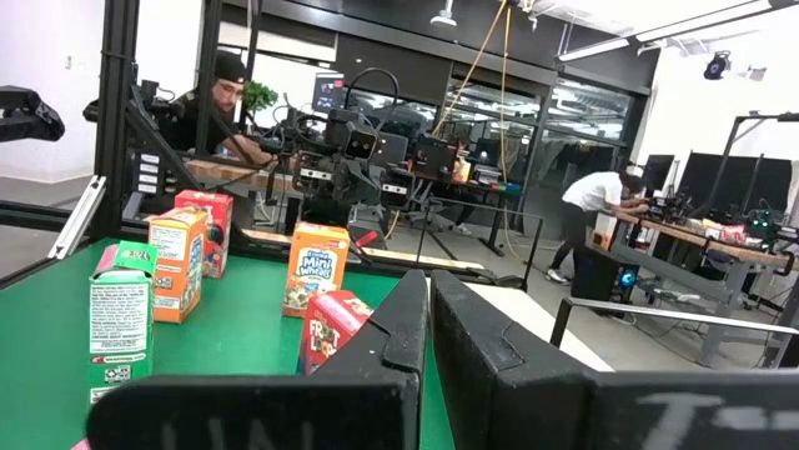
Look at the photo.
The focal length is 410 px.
the green cereal box at column 120, row 289 forward separation from the gripper tips along the gripper's axis: 16.0 cm
lateral correction for the orange box at column 176, row 226: Left
TCP approach offset of the orange box at column 176, row 226: 31.4 cm
the green cereal box at column 120, row 289 sideways correction: 21.1 cm to the left
